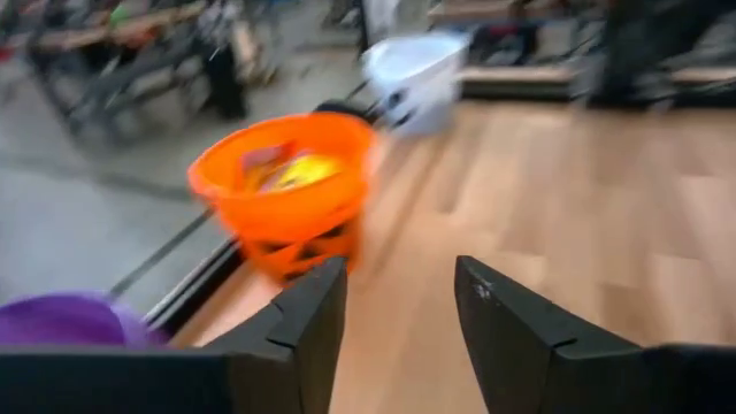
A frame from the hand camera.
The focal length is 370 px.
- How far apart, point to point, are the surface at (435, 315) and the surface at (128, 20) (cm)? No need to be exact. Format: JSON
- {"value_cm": 367}
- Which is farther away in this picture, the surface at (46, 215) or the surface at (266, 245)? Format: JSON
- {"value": "surface at (46, 215)"}
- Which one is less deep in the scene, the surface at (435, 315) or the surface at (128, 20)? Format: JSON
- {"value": "surface at (435, 315)"}
